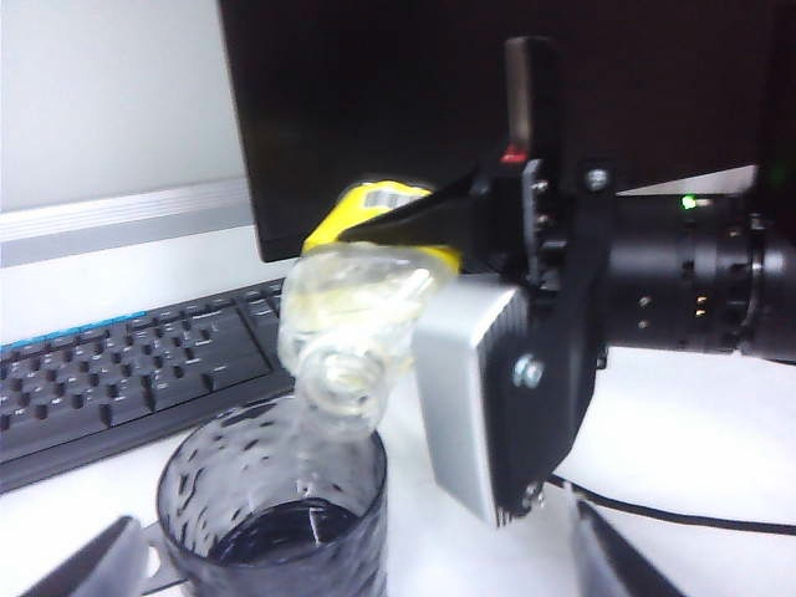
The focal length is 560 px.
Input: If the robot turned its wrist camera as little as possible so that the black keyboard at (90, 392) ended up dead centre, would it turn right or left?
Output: left
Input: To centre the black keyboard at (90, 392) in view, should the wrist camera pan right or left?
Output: left
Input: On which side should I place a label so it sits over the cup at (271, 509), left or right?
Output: left
